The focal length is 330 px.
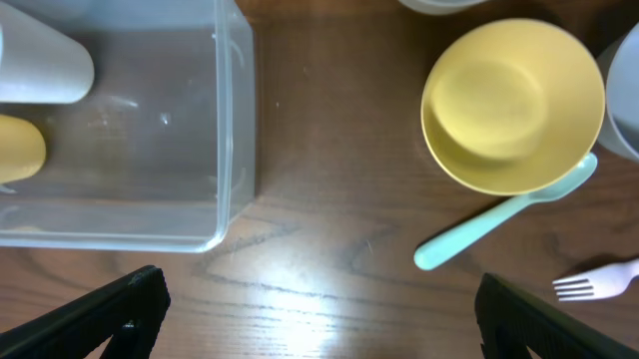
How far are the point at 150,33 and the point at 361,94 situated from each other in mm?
199

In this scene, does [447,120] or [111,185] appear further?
[111,185]

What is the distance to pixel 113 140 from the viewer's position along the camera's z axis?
1.004 ft

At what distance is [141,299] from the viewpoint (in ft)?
0.274

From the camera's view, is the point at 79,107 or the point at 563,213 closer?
the point at 563,213

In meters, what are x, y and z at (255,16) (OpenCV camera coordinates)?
(-0.053, -0.141, 0.280)

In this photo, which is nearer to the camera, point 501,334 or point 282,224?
point 501,334

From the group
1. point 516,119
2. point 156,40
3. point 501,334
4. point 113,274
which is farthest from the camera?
point 113,274

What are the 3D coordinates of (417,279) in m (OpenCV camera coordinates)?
(0.089, 0.090, 0.285)

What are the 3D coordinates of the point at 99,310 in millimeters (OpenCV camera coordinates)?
(-46, 28, 69)

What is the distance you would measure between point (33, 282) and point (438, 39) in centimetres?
45.7

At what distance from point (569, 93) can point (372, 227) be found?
17.8 centimetres

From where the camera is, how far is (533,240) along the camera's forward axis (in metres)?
0.271

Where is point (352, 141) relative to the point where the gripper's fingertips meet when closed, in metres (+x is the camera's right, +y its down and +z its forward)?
(0.032, -0.067, 0.186)

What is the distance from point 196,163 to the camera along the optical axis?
29.8cm

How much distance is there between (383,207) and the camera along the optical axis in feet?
0.929

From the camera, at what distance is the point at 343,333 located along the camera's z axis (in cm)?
29.8

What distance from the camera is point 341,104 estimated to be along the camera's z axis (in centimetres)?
27.9

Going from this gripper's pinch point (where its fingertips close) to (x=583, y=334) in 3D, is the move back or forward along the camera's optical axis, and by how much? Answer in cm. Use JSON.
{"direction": "back", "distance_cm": 3.4}

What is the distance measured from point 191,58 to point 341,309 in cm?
26.6

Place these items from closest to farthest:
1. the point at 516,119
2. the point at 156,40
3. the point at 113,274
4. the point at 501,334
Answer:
the point at 501,334 → the point at 516,119 → the point at 156,40 → the point at 113,274

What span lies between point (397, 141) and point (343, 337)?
0.186m

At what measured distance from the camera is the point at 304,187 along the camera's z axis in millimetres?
290

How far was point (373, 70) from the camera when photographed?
0.896 ft

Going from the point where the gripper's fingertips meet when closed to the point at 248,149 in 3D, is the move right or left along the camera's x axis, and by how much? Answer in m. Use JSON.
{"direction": "left", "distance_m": 0.060}

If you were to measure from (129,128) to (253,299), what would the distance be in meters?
0.199

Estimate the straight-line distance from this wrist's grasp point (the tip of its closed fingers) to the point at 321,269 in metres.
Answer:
0.206
